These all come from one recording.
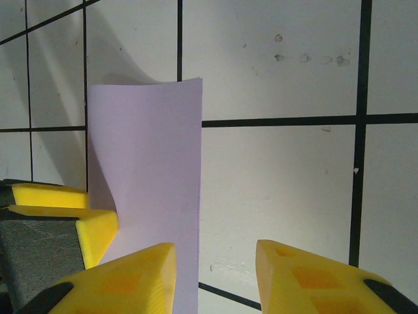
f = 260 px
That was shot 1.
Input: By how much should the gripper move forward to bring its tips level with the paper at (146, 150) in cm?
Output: 9.6
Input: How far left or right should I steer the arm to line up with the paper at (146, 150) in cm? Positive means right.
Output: -4.6
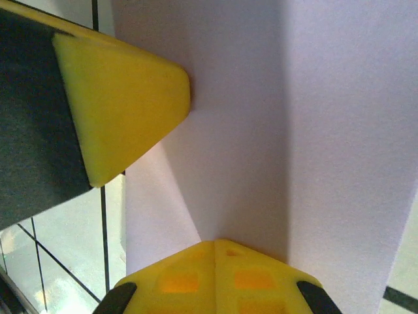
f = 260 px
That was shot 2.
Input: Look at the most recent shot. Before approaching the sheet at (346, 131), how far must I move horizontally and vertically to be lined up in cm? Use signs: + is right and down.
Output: 3.1, -5.1
